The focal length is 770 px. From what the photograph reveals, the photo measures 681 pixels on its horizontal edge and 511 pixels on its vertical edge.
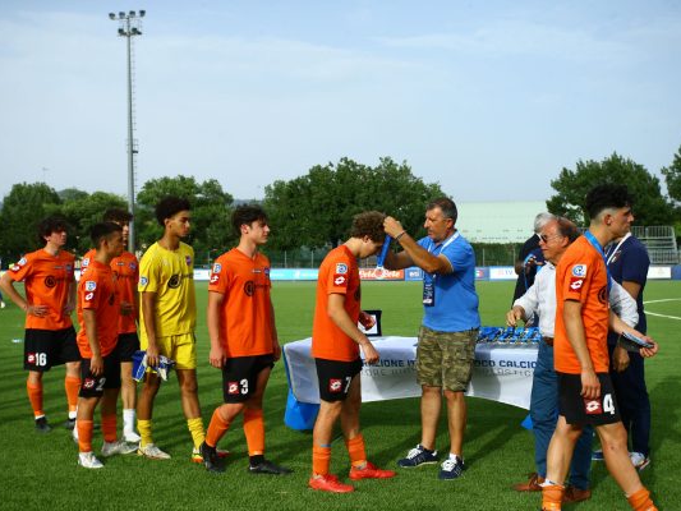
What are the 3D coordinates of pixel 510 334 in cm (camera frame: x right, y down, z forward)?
(162, 75, 738)

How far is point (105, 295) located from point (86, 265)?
38 cm

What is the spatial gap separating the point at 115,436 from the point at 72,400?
4.41 feet

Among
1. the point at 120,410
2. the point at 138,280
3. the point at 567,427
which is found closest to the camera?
the point at 567,427

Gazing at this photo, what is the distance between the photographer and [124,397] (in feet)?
23.9

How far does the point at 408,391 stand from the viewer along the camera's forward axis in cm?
725

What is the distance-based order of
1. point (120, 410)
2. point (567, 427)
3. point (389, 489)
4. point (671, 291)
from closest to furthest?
point (567, 427)
point (389, 489)
point (120, 410)
point (671, 291)

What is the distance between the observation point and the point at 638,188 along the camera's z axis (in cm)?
7392

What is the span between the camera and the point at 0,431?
7.64 m

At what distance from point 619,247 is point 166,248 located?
12.1 feet

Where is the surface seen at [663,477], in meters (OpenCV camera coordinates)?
(2.45, 1.68, 5.90)

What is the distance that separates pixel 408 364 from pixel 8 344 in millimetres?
10635

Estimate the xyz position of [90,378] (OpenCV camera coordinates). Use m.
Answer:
(-2.05, 1.01, 6.32)

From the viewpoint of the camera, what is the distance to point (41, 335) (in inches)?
305

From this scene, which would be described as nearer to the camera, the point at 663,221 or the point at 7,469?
the point at 7,469

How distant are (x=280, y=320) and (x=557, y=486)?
15.4 meters

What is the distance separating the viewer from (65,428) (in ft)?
25.5

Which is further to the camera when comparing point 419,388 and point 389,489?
point 419,388

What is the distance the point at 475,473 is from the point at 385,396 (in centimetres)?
149

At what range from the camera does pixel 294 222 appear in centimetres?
7435

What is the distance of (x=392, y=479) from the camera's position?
5.88m

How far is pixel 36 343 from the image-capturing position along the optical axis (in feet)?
25.4

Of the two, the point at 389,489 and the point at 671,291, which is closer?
the point at 389,489
